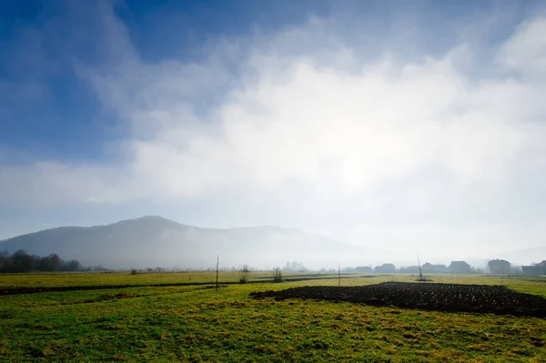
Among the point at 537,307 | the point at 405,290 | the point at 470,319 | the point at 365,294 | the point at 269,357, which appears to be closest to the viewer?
the point at 269,357

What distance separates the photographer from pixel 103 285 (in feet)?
233

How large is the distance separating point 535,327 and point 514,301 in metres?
21.5

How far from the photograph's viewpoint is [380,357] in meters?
18.3

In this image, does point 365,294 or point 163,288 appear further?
point 163,288

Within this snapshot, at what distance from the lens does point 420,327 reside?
25688 mm

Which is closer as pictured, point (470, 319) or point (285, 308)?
point (470, 319)

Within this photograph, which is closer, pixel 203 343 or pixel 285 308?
pixel 203 343

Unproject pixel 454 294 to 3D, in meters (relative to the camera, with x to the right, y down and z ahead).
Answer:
(37.05, 23.03, 56.16)

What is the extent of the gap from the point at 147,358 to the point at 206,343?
444 cm

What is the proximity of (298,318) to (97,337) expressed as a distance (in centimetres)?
1851

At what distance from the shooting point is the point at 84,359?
58.7ft

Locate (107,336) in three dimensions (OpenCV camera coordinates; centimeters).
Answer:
(-1356, 1270, 2259)

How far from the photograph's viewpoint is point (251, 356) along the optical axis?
18.7 metres

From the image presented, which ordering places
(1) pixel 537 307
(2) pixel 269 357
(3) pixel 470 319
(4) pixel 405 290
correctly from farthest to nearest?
1. (4) pixel 405 290
2. (1) pixel 537 307
3. (3) pixel 470 319
4. (2) pixel 269 357

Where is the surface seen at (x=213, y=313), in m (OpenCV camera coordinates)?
(-6.89, 15.25, 31.80)

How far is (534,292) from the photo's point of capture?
6056 cm

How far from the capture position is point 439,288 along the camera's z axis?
7144 centimetres

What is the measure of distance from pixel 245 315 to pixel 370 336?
45.8 feet

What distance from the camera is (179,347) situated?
20.2 meters

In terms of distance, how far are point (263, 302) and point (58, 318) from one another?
24354 mm

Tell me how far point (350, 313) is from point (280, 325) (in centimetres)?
1055

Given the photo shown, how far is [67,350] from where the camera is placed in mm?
19469
